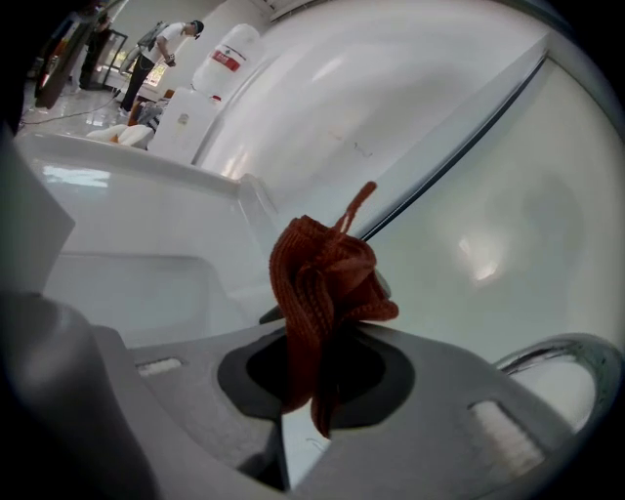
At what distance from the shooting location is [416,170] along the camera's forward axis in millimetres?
228

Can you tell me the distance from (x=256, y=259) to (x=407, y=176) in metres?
0.321

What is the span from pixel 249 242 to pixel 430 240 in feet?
1.258

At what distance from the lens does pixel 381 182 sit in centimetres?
20.8

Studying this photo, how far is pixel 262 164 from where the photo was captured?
0.352 meters

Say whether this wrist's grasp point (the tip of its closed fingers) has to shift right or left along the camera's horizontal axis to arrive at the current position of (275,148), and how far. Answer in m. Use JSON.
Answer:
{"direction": "left", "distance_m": 0.089}

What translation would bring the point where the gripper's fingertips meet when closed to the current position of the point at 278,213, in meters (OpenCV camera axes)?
(-0.066, -0.123, 0.195)

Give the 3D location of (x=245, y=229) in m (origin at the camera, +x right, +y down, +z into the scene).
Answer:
(-0.141, -0.035, 0.288)

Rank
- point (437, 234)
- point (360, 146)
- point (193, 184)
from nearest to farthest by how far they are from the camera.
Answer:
point (360, 146), point (193, 184), point (437, 234)

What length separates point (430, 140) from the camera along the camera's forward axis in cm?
16.5

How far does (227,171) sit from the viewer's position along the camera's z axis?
1.526 ft

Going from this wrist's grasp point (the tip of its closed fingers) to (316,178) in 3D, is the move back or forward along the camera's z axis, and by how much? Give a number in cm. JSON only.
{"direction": "forward", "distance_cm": 15.1}

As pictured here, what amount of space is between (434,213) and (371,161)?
20.1 centimetres

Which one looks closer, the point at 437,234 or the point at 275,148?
the point at 437,234

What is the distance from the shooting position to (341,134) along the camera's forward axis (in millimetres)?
236

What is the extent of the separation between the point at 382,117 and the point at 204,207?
1.214 feet

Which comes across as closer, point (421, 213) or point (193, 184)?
point (193, 184)

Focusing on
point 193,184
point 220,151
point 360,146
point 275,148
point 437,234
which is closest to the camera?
point 360,146

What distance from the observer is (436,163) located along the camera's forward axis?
9.48 inches

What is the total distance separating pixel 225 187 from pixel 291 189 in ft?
0.527

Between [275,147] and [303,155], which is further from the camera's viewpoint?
[275,147]

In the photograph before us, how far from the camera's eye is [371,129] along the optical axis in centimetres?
20.6

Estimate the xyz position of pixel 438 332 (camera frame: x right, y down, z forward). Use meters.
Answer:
(0.284, 0.195, 0.246)

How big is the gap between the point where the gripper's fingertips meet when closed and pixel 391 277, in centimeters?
28.3

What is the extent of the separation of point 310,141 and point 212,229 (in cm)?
26.3

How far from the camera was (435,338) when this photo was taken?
0.248m

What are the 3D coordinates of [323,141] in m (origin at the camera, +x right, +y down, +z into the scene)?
(0.020, -0.209, 0.255)
